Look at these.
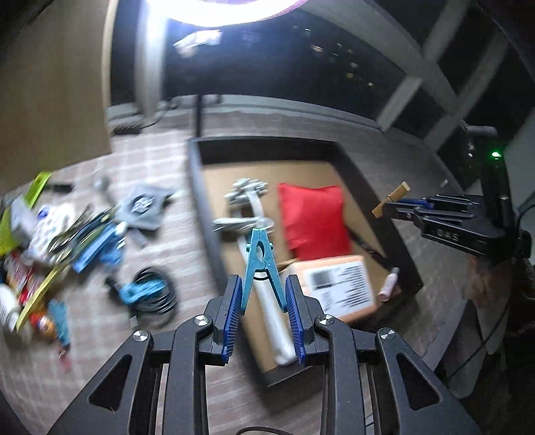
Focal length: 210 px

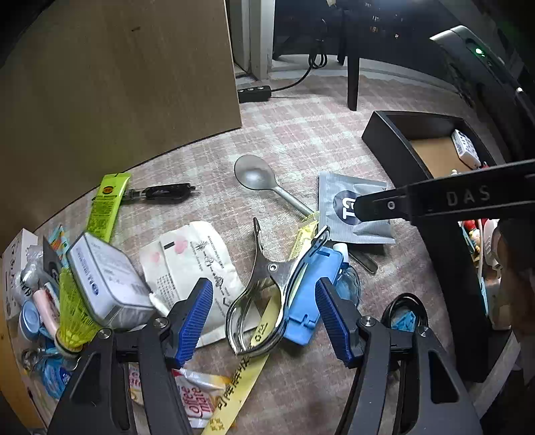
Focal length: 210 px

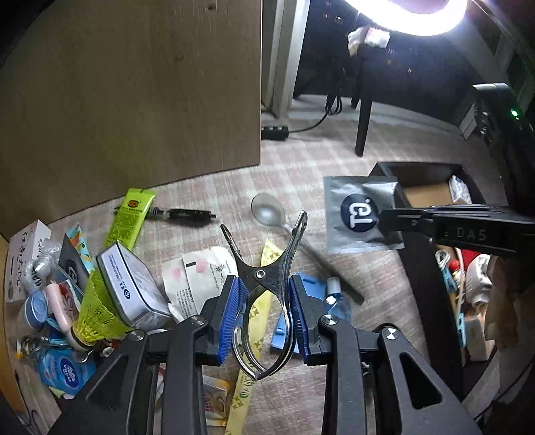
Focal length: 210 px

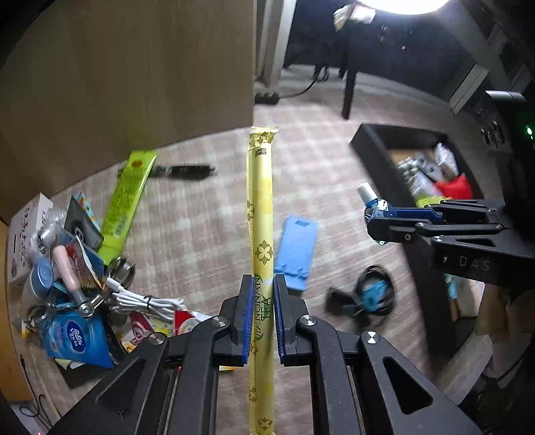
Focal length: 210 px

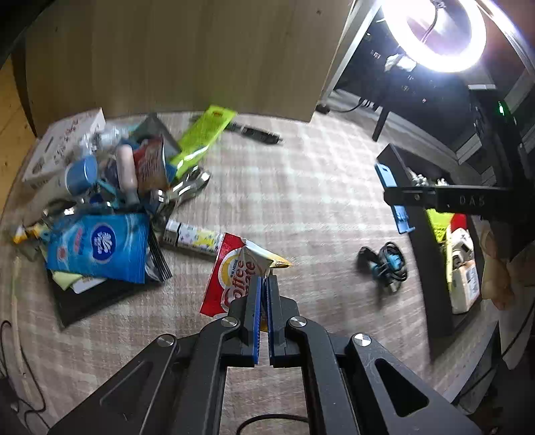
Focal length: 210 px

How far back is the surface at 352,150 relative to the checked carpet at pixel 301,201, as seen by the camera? 0.085 m.
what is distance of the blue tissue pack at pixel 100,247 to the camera 0.141 m.
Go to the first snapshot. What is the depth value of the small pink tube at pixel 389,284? 0.289 m.
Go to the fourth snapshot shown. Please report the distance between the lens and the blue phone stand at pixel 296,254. 0.205 m.
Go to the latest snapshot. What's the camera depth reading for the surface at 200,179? 0.205 m.
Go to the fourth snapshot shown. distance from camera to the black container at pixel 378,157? 0.231 m.
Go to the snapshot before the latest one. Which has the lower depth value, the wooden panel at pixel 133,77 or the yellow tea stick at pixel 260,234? The yellow tea stick.
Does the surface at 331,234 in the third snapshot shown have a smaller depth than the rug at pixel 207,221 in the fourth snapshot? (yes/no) Yes.
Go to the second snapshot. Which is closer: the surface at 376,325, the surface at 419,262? The surface at 376,325.
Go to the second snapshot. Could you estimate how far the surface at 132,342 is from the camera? 0.062 m.
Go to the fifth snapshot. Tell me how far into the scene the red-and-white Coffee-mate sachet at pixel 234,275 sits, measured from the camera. 0.125 m.
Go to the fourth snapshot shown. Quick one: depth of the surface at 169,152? 0.241 m.
